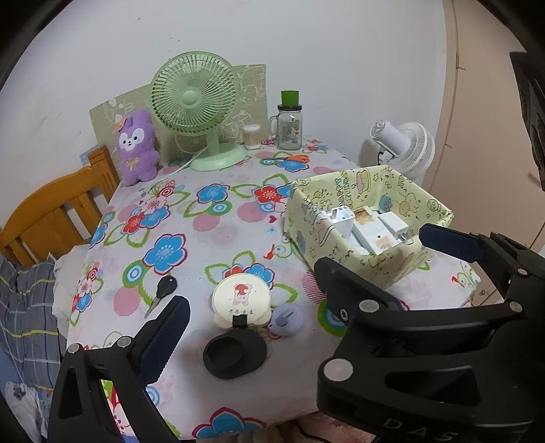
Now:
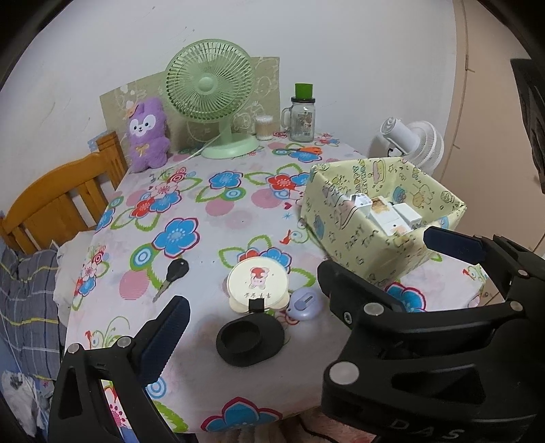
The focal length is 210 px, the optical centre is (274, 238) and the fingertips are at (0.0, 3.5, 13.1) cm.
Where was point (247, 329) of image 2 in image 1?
[231, 344]
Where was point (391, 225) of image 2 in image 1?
[375, 237]
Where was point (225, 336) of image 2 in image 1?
[211, 351]
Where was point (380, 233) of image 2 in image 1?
[356, 253]
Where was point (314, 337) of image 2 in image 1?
[295, 351]
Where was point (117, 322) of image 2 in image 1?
[113, 337]
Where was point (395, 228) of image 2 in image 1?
[379, 239]
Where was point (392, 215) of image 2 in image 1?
[377, 226]
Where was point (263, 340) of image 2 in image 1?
[246, 355]
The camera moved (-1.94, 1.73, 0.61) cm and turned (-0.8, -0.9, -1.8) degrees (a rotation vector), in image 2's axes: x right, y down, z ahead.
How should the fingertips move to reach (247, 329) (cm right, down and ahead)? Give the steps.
In image 1: (231, 344)
Lens distortion: too large to triangulate
Depth by eye ≈ 19.7 cm
Right of the camera ≈ -2.7 cm
Down from the camera ≈ 9.2 cm
Offset = (right, down, depth) - fingertips = (-2.7, 9.2, 19.7) - (0.0, 3.5, 13.1) = (-2.7, 5.7, 6.6) cm
Between the fingers? no
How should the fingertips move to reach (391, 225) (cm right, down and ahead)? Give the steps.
In image 1: (375, 237)
Lens distortion: too large to triangulate
Depth by eye ≈ 27.6 cm
Right of the camera ≈ 17.3 cm
Down from the camera ≈ -1.9 cm
Offset = (right, down, depth) - fingertips = (17.3, -1.9, 27.6) - (0.0, 3.5, 13.1) = (17.3, -5.4, 14.5) cm
Between the fingers? no
